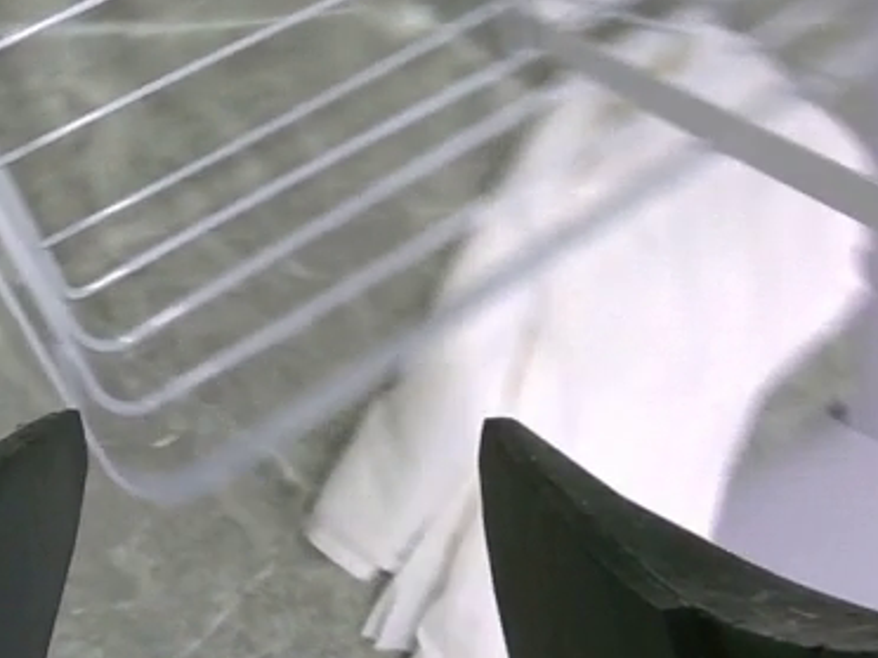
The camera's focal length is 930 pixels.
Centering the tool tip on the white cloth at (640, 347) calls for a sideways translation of one hundred sixty-four millimetres to the right.
